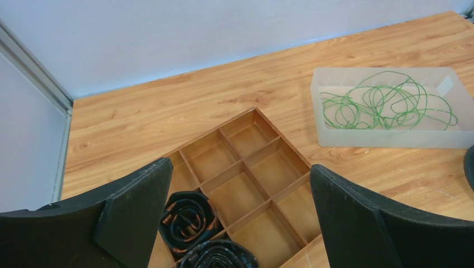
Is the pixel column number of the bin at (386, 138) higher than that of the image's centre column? yes
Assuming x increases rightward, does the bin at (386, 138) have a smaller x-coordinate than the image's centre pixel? no
